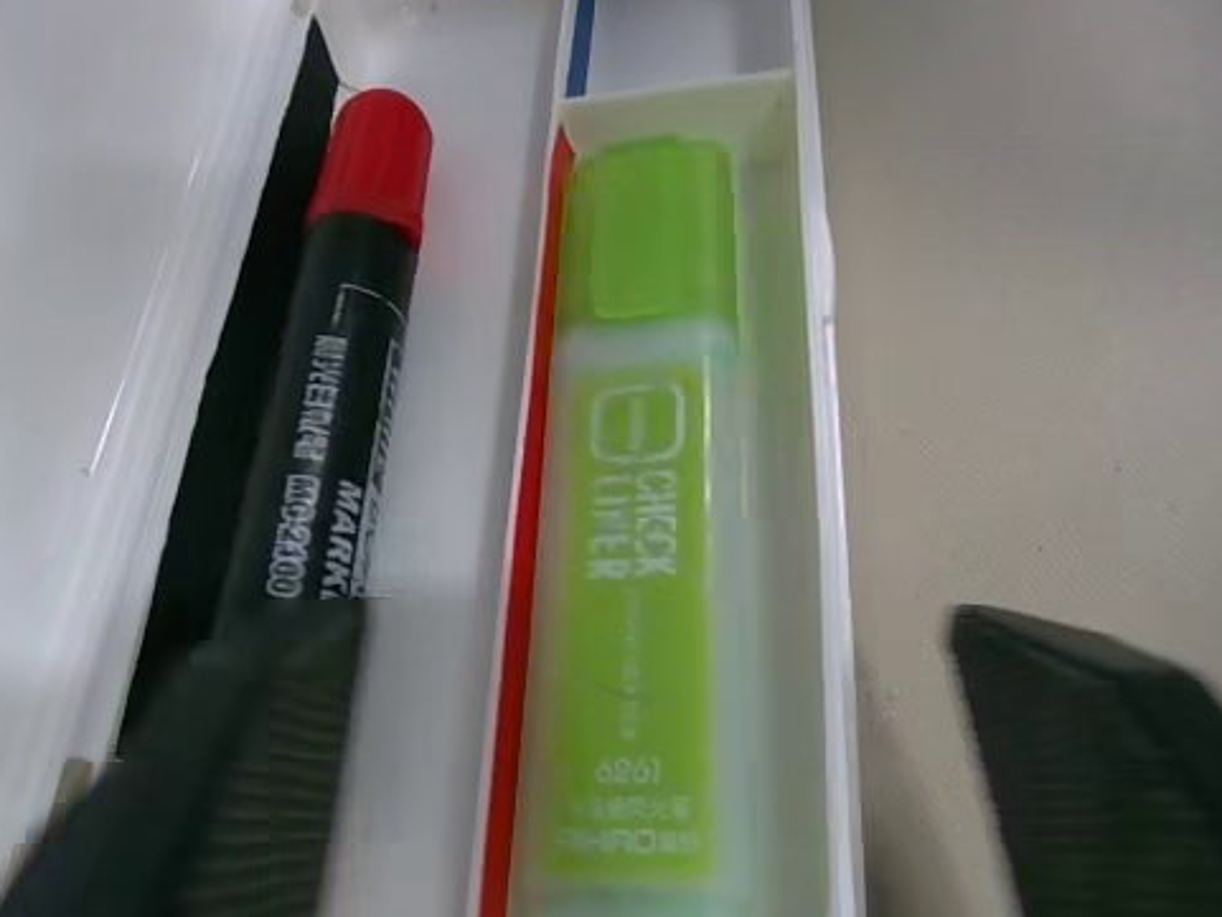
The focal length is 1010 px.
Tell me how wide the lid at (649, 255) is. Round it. around 2 centimetres
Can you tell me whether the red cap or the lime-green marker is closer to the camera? the lime-green marker
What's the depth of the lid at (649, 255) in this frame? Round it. around 13 centimetres
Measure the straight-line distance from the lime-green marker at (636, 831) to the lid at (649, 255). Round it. around 7 centimetres
